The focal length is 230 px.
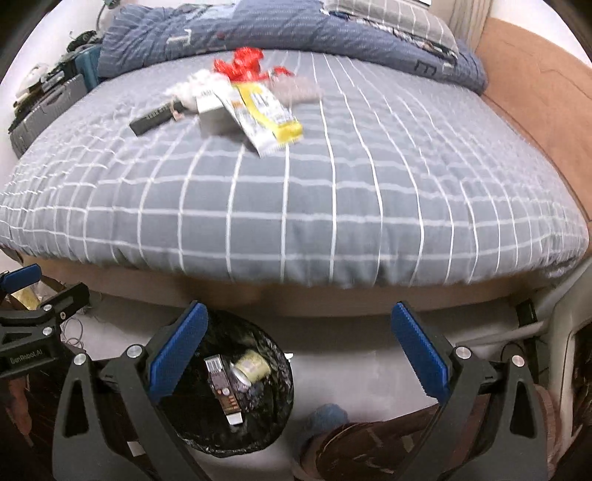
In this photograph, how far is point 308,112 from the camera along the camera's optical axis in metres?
0.308

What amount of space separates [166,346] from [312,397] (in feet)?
1.996

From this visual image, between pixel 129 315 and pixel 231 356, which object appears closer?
pixel 231 356

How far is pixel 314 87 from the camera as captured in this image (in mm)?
315

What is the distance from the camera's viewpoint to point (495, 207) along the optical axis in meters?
0.232

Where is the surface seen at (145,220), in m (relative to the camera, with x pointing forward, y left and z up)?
(0.189, 0.155, 0.021)

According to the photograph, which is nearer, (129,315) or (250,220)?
(250,220)

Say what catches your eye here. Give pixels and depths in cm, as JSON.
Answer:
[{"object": "black remote", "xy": [155, 118], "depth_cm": 29.0}, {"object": "white box", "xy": [212, 113], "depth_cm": 23.1}, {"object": "black-lined trash bin", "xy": [275, 418], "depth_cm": 30.3}, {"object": "pale cup", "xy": [253, 366], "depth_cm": 46.4}, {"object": "blue slipper", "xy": [327, 414], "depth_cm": 46.4}, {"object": "red wrapper", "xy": [240, 64], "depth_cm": 31.7}]

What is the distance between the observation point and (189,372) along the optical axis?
16.90 inches

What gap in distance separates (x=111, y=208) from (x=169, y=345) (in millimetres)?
214

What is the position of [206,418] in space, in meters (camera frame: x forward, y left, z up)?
(0.356, 0.208, -0.388)

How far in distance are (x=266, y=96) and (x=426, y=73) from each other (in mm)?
978

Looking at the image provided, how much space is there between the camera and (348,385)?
0.548m

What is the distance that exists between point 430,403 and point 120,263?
2.798 feet

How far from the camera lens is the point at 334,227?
206 mm

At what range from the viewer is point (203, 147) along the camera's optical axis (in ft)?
0.757

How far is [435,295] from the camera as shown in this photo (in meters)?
0.346
